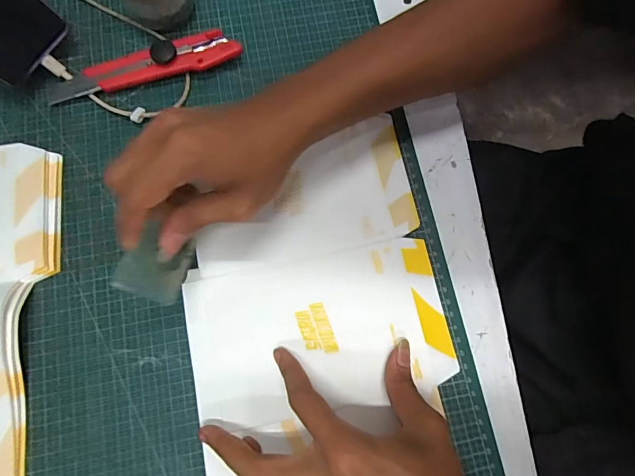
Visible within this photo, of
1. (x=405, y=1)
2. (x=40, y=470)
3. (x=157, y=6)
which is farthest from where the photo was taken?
(x=405, y=1)

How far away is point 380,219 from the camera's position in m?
0.330

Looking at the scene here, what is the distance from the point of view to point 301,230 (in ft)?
1.070

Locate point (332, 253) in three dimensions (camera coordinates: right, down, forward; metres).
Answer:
(0.012, 0.012, 0.322)

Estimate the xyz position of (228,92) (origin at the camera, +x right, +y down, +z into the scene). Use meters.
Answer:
(-0.080, -0.132, 0.366)

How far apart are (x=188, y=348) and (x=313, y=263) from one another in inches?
4.56

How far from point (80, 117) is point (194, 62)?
0.368 feet

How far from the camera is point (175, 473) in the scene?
0.286m

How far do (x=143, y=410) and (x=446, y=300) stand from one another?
0.245 m

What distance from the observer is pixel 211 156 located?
233 mm

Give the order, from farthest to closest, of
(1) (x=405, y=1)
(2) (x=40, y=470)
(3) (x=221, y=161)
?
1. (1) (x=405, y=1)
2. (2) (x=40, y=470)
3. (3) (x=221, y=161)

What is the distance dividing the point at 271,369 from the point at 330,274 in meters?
0.084

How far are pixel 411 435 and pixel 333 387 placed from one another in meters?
0.068

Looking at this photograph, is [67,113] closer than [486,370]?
No

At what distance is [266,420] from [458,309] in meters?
0.168

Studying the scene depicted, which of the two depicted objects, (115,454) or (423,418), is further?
(115,454)

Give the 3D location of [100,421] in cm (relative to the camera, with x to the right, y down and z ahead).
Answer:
(-15.9, 13.4, 29.5)

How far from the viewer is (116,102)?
1.183ft

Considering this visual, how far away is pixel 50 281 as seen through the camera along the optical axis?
321mm

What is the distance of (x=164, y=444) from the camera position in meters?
0.291

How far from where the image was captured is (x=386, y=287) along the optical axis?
0.315m

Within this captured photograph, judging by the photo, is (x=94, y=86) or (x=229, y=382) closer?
(x=229, y=382)

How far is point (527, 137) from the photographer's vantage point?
1.138 m
